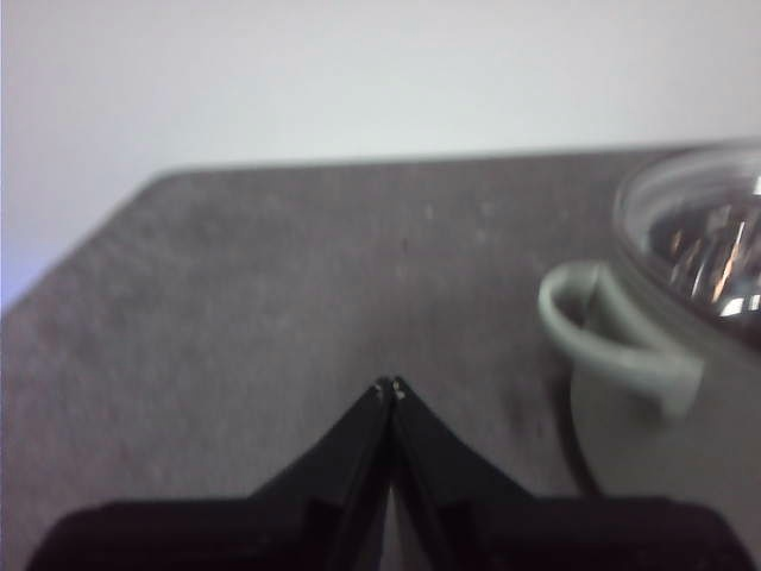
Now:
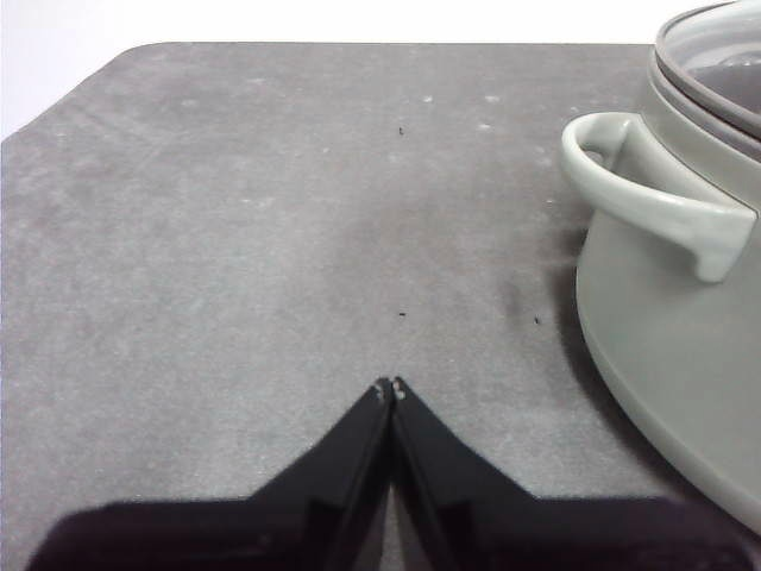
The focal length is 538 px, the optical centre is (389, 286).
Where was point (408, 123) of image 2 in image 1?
[411, 237]
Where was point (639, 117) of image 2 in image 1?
[606, 266]
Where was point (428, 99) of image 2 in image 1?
[429, 214]
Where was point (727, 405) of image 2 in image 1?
hidden
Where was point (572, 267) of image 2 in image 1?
[568, 382]
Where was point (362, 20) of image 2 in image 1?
[366, 141]
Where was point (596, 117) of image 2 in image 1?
[568, 271]
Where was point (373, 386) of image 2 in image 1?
on the gripper
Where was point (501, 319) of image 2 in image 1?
[504, 432]
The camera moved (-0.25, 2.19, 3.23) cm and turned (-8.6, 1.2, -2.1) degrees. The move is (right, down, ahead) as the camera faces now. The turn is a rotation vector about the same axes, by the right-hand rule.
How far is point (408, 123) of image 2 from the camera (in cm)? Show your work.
Match in image 1: (411, 237)
Lens distortion: small
With the camera's turn undone = (411, 237) rotated by (8.6, -1.2, 2.1) degrees = (403, 155)
Shift in y = 155 - 123 = 32 px
Pixels from centre = 155 - 286 = -131 px
Depth = (focal length * move down - pixels from centre * move ahead) / shift = (538 * 2.19 - (-131) * 3.23) / 32 = (1178.22 - (-423.13)) / 32 = 1601.35 / 32 = 50.0 cm
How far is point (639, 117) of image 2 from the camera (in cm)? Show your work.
Match in image 1: (606, 266)
Lens distortion: small
With the camera's turn undone = (606, 266) rotated by (8.6, -1.2, 2.1) degrees = (598, 192)
Shift in y = 192 - 117 = 75 px
Pixels from centre = 192 - 286 = -94 px
Depth = (focal length * move down - pixels from centre * move ahead) / shift = (538 * 2.19 - (-94) * 3.23) / 75 = (1178.22 - (-303.62)) / 75 = 1481.84 / 75 = 19.8 cm
